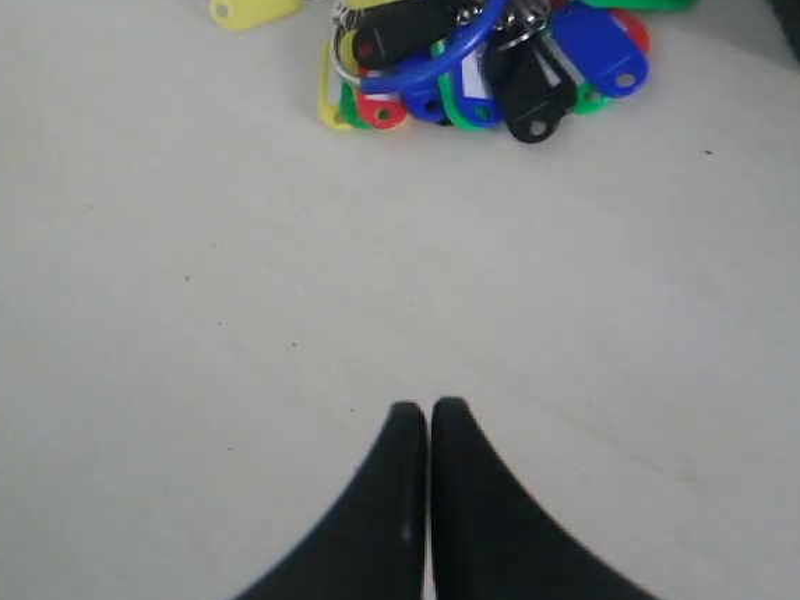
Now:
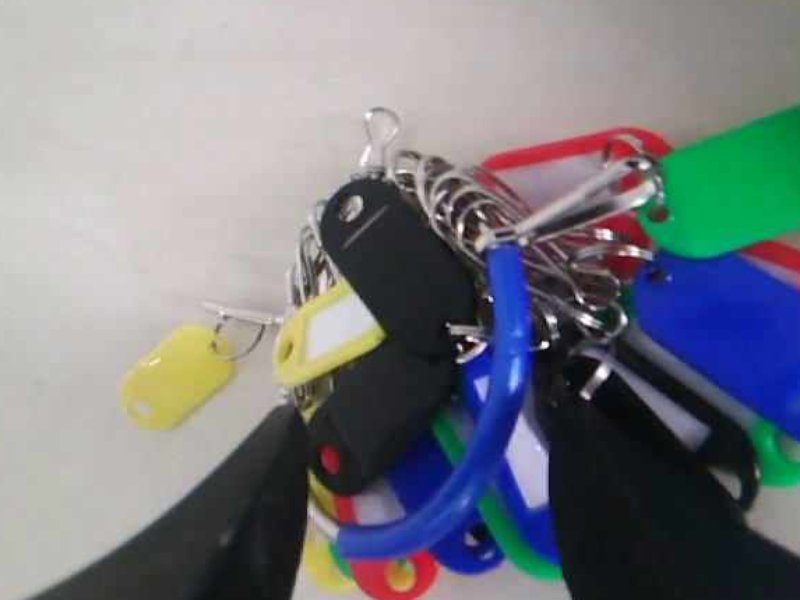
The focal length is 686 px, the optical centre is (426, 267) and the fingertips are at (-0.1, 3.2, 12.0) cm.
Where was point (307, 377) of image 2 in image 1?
[366, 5]
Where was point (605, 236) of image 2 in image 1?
out of view
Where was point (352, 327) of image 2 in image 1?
out of view
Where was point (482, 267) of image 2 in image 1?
out of view
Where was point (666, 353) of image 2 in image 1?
[556, 50]
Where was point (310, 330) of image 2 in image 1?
out of view
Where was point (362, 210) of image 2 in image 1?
out of view
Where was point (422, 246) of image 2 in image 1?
out of view
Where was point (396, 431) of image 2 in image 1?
[412, 41]
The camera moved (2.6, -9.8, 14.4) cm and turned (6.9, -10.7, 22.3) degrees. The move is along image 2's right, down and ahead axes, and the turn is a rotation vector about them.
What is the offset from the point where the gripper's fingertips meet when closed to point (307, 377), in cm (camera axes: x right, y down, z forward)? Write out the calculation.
In image 1: (366, 5)
Lens distortion: small
Without the rotation = (366, 5) rotated by (-6.9, 10.7, -22.3) degrees = (416, 112)
Parallax in y = 112 - 377 = -265 px
Pixels from centre = 112 - 267 = -155 px
Depth = (focal length × move down - pixels from centre × move ahead) / parallax = (686 × (-9.8) - (-155) × 14.4) / (-265) = (-6722.8 - (-2232)) / (-265) = -4490.8 / (-265) = 16.9 cm
Right of the camera = (x - centre x) × depth / focal length = (307 - 426) × 16.9 / 686 = -2.9 cm
Down from the camera = (y - centre y) × depth / focal length = (377 - 267) × 16.9 / 686 = 2.7 cm
Offset = (right, down, depth) - fingertips = (-2.9, 2.7, 16.9) - (-0.1, 3.2, 12.0) = (-2.8, -0.5, 4.9) cm
Between the fingers? no
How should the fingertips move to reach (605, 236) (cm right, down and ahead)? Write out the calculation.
In image 1: out of view, so can't triangulate
Depth by eye ≈ 14.1 cm
Right of the camera = (x - centre x) × depth / focal length = (605 - 426) × 14.1 / 686 = 3.7 cm
Down from the camera = (y - centre y) × depth / focal length = (236 - 267) × 14.1 / 686 = -0.6 cm
Offset = (right, down, depth) - fingertips = (3.7, -0.6, 14.1) - (-0.1, 3.2, 12.0) = (3.8, -3.8, 2.1) cm
Between the fingers? no
